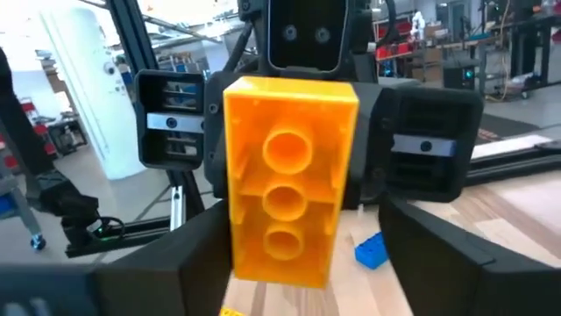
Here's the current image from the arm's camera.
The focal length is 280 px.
Question: The blue brick located at (371, 254) and the yellow block located at (289, 115), which one is more close to the robot fingers?
Answer: yellow block

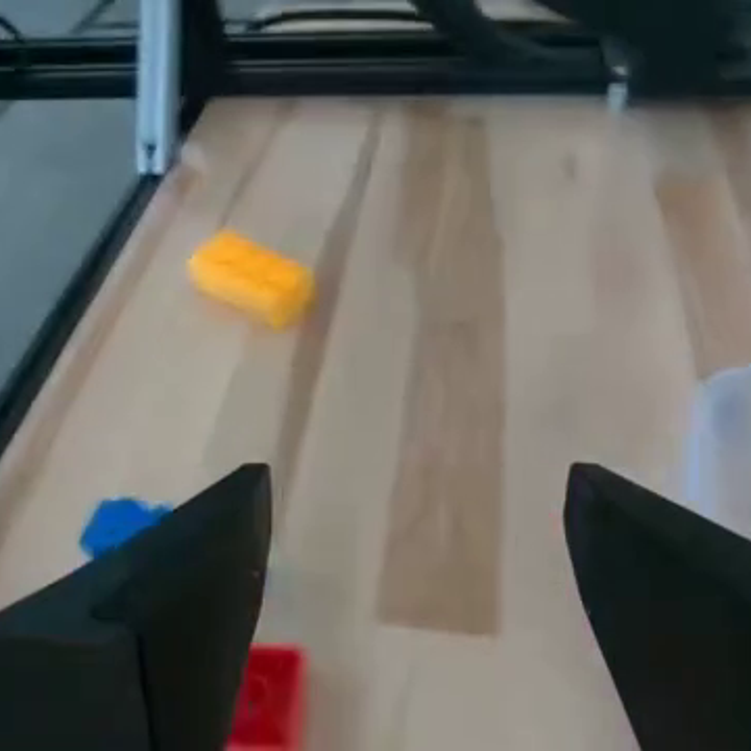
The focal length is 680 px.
Question: The yellow block located at (245, 274) and the blue block located at (124, 514), which one is more close to the robot fingers?
Answer: blue block

